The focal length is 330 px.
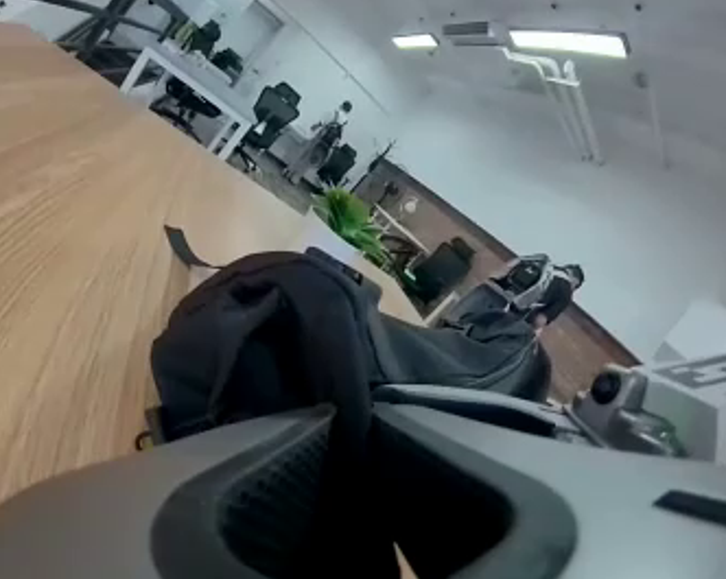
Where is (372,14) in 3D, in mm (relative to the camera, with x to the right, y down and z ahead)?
(213, -4580, 4407)

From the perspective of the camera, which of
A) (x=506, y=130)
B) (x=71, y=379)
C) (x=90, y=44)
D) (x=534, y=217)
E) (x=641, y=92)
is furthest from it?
(x=506, y=130)

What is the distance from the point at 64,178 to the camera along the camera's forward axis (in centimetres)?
24.3

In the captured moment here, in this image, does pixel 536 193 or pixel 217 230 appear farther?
pixel 536 193

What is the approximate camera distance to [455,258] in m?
3.678

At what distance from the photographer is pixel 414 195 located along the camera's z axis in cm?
459.7

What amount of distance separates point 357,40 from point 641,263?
5.220 meters

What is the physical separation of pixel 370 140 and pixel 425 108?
1134 millimetres

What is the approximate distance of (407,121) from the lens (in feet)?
17.715

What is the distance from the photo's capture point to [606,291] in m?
2.600

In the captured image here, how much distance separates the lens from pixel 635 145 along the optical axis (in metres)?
2.646

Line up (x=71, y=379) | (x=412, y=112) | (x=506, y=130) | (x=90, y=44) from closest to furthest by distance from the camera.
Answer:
1. (x=71, y=379)
2. (x=90, y=44)
3. (x=506, y=130)
4. (x=412, y=112)

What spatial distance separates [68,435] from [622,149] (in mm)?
4158

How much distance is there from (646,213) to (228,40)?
639.9 cm

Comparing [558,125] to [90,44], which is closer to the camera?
[90,44]

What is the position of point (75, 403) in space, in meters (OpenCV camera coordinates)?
(-0.155, 0.067, 0.143)

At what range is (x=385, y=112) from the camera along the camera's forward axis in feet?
17.451

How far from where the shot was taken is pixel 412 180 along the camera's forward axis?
4681 millimetres

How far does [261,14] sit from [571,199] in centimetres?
551.6

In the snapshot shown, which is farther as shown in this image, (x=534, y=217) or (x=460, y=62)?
(x=460, y=62)

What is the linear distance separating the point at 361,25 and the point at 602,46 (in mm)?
4278

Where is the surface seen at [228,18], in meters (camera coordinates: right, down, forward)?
(-2.269, -4.555, 4.225)

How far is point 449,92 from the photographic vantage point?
15.992ft
